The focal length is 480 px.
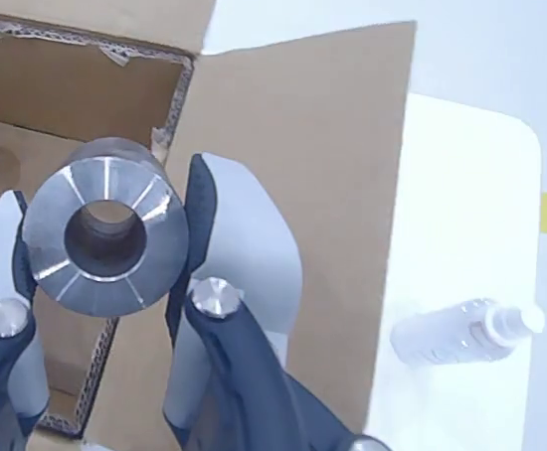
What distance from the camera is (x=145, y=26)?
298 millimetres

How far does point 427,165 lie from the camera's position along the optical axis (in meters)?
0.49

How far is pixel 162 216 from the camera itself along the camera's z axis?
11.3 centimetres

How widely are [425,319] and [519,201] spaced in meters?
0.16

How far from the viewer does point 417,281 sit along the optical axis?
0.46 m

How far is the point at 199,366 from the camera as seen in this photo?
0.09m

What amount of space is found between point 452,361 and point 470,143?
21.3 centimetres

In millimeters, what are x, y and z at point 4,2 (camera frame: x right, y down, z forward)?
(-181, -150, 285)

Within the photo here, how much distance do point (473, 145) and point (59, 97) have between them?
0.38 m

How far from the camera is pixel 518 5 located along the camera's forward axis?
1.47 meters

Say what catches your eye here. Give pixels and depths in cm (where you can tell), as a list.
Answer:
- thick metal ring [106,237]
- white table [477,167]: 50.3 cm
- clear plastic bottle [466,330]

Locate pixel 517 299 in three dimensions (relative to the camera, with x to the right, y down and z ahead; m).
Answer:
(0.195, 0.062, 0.473)

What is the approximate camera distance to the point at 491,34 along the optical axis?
1.42 m

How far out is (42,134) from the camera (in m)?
0.43

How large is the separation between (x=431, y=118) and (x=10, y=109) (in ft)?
1.32
